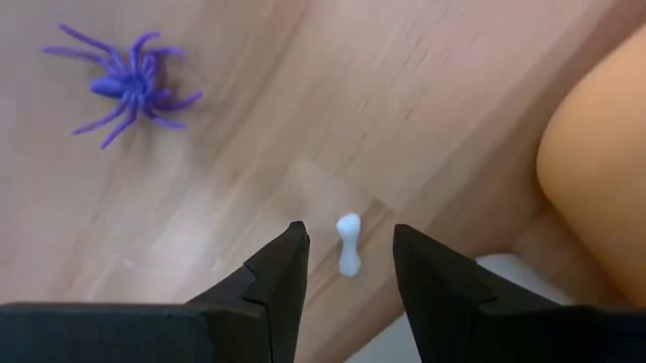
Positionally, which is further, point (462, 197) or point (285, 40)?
point (462, 197)

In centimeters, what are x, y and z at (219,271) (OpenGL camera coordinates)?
(-3.8, -3.1, -11.7)

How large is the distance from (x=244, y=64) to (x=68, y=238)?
0.077 m

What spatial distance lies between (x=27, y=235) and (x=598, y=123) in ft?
0.559

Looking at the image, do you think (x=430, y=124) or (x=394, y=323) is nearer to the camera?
(x=430, y=124)

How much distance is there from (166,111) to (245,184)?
3.0 cm

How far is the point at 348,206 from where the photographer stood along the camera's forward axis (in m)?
0.113

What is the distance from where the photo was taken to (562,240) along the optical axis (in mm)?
140

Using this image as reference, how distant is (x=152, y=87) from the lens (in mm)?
83

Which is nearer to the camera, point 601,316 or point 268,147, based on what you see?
point 601,316

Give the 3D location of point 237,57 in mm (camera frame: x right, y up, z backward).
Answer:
(-22, 33, -84)

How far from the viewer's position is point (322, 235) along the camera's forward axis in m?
0.117

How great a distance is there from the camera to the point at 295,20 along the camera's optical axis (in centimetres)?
8.2

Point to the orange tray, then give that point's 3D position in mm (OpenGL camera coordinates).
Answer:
(596, 192), at (77, -2, -92)

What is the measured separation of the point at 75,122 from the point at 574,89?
0.147m

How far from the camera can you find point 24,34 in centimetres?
7.4

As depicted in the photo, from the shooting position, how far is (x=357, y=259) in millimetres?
125

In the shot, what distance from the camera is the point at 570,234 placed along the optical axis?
0.138m
